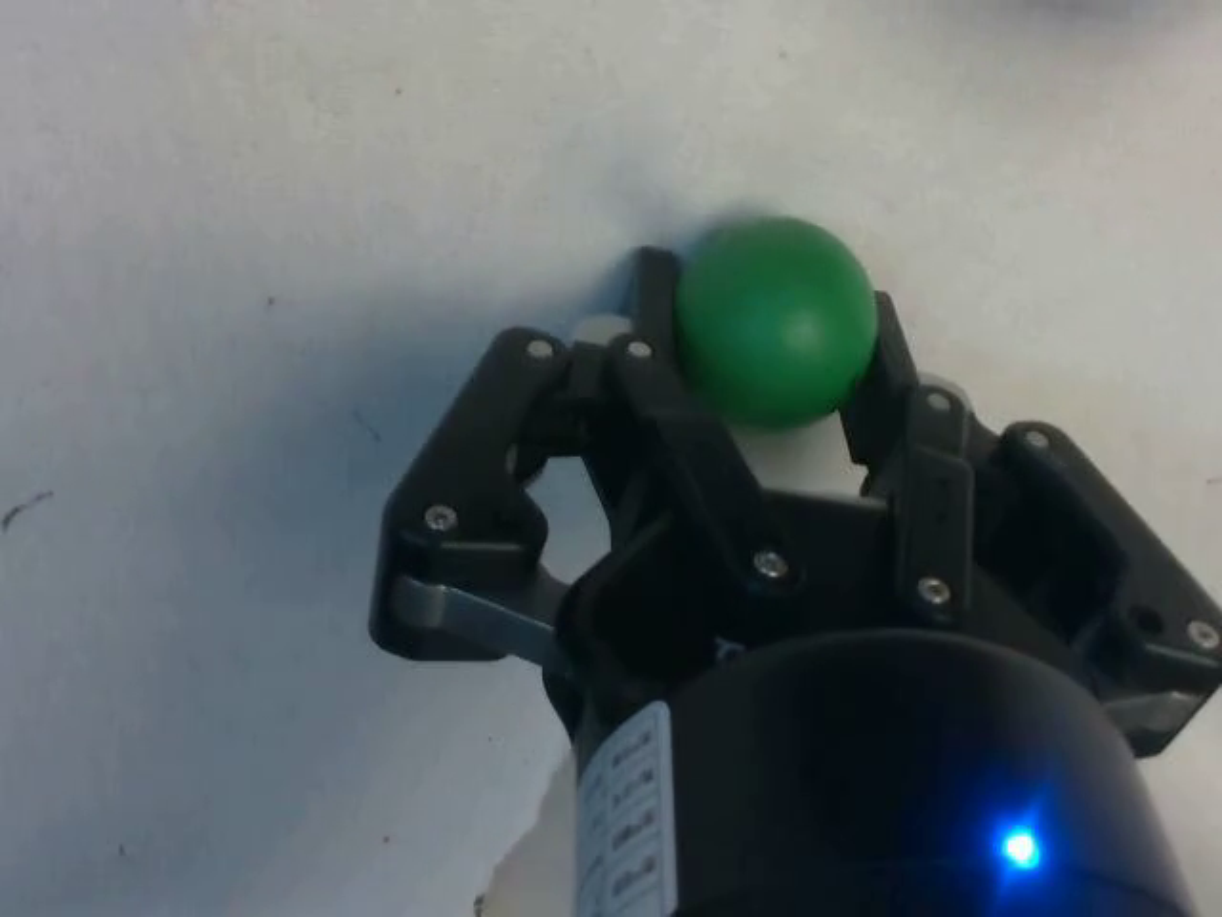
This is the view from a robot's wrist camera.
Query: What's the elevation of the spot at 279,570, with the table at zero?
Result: It's 0.0 centimeters up.
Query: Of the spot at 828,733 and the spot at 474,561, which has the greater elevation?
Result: The spot at 828,733 is higher.
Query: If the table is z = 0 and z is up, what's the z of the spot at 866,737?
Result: Its height is 15.1 centimeters.
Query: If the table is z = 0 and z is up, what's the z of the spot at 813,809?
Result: It's 15.8 centimeters up.
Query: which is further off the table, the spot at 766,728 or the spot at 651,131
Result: It's the spot at 766,728.
